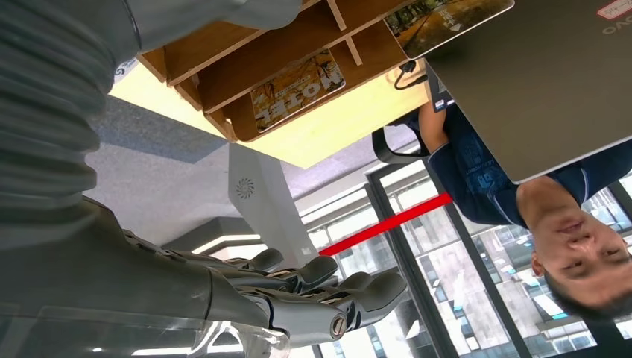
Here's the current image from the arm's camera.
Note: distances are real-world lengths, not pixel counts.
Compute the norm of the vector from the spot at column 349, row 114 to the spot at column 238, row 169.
Approximately 1.121 m
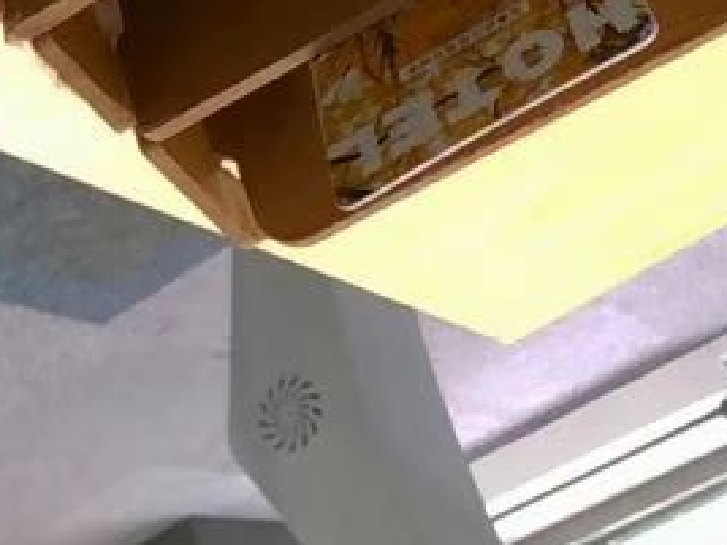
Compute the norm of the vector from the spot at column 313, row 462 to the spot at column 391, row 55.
Approximately 1.376 m
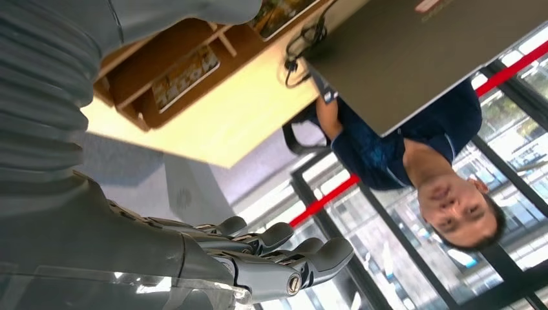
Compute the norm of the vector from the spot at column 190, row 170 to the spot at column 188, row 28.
Approximately 1.412 m
